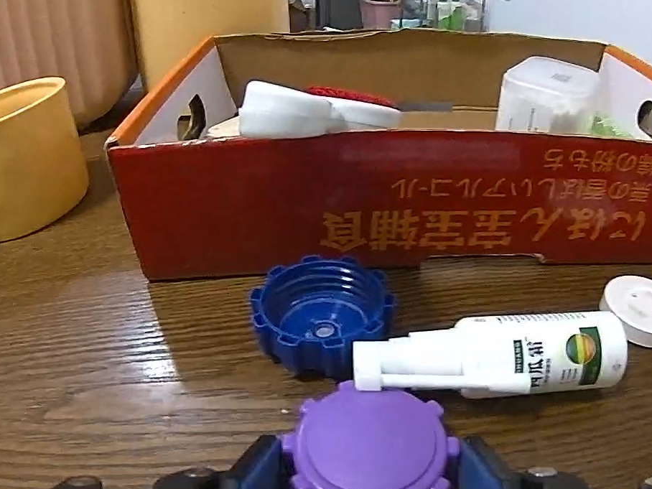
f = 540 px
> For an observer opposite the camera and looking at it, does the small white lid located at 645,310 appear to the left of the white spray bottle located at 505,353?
yes
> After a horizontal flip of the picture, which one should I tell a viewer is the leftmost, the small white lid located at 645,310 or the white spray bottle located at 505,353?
the small white lid
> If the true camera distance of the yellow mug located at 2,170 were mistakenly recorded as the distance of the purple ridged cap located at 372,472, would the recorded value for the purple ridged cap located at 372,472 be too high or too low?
too high
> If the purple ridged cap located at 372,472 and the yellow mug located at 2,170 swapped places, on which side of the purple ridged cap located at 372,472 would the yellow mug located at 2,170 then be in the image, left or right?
right
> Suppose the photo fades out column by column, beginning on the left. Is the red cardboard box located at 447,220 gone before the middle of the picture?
no
